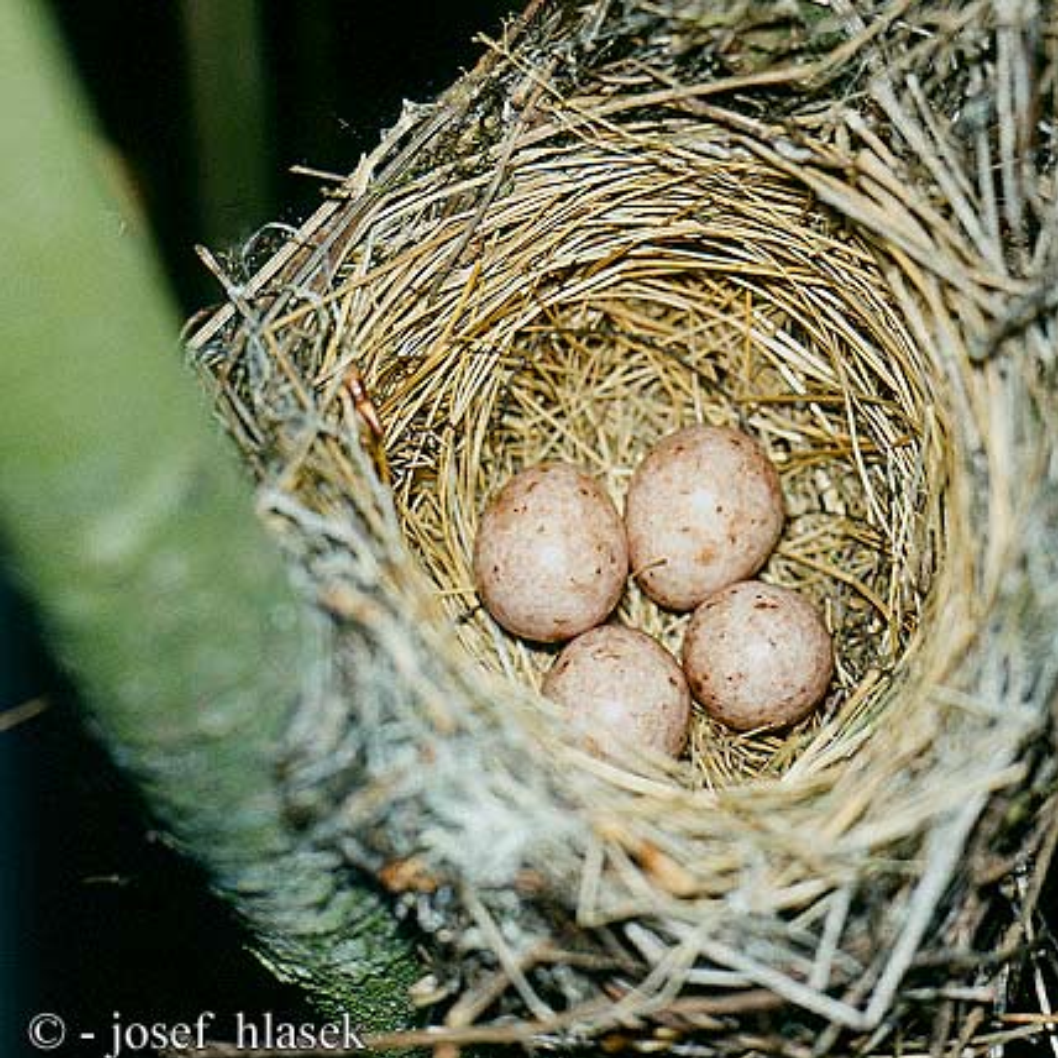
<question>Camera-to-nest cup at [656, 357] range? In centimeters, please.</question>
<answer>25.1</answer>
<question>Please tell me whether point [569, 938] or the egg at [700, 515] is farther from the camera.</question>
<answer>egg at [700, 515]</answer>
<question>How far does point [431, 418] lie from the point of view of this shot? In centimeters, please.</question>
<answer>23.6</answer>
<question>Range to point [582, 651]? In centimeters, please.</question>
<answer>23.6</answer>
